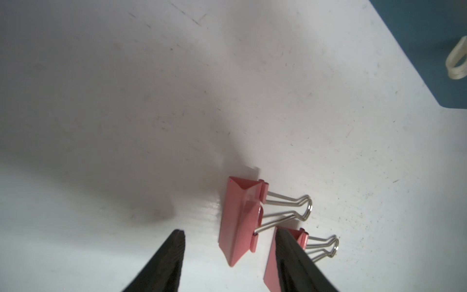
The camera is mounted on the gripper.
Query: Is the pink binder clip at pixel column 247, row 193 within a radius of 6 centimetres around the gripper fingertips? Reply YES or NO.
Result: YES
